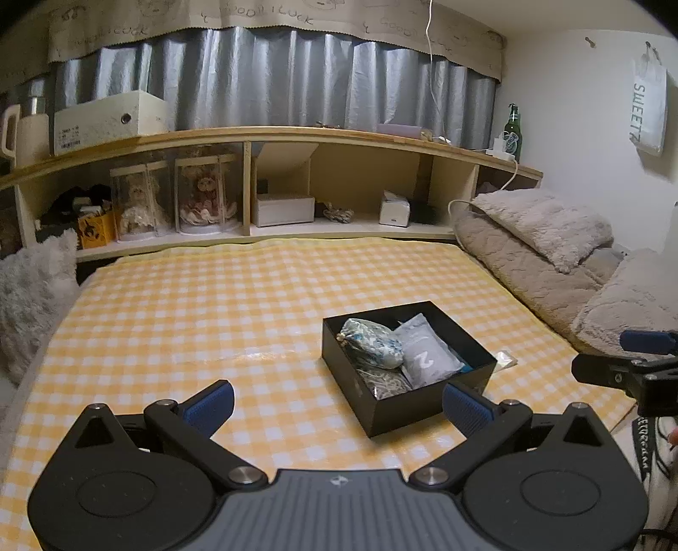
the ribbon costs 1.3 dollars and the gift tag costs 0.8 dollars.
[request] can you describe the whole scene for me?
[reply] a table covered in a yellow and white checked cloth has an open black box on it, with a few pouches or packets inside. behind it there's a wooden shelf holding boxes and dolls in clear cases, with a shiny grey curtain above. fluffy cushions sit on either side, and black gripper parts show along the bottom.
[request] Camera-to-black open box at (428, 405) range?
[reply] 37.7 cm
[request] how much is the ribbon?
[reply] 1.3 dollars
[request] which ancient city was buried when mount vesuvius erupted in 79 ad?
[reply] pompeii was buried by the eruption, along with nearby towns like herculaneum.
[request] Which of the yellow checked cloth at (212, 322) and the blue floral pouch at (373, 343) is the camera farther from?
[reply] the yellow checked cloth
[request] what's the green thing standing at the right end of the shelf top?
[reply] a green glass bottle
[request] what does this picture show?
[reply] it shows a robot gripper's view of a checked tablecloth with an open black box of pouches on it, in a room with a shelf and cushions.
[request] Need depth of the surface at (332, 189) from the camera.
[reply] 103.7 cm
